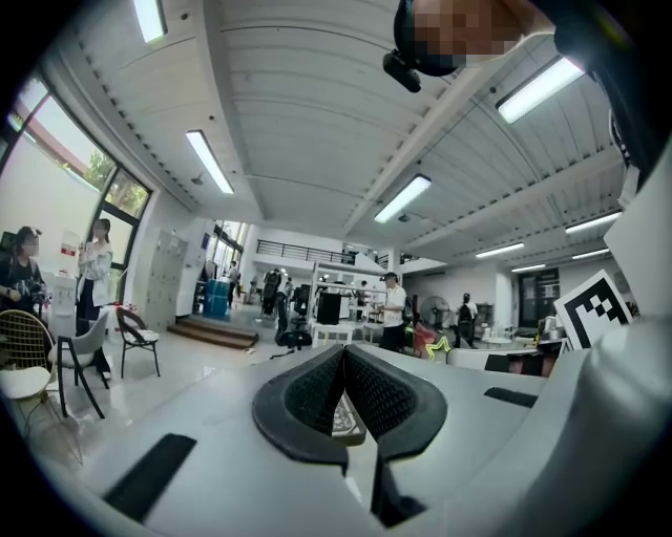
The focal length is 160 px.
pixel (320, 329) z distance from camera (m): 2.08
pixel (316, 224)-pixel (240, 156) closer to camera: pixel (240, 156)
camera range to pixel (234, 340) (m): 2.41
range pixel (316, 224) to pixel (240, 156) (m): 2.22
